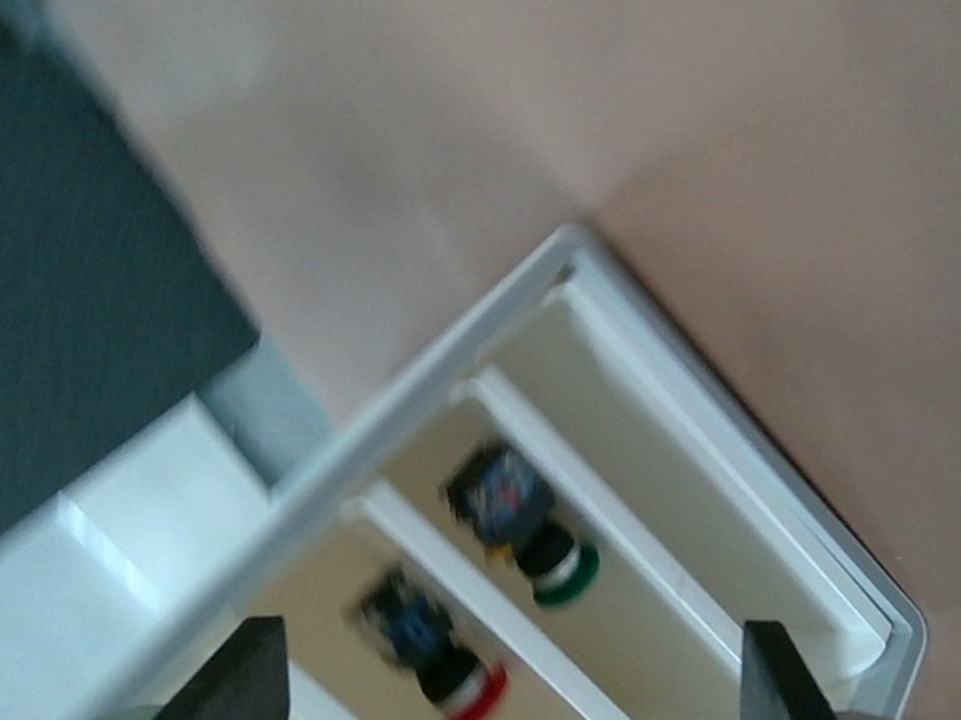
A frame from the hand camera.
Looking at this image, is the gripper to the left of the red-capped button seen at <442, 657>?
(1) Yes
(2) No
2
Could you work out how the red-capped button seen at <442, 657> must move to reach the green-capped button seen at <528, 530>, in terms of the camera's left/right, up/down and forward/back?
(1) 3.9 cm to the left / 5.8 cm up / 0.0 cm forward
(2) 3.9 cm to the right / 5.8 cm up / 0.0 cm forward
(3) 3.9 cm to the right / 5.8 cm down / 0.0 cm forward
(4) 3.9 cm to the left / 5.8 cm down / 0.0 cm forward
2
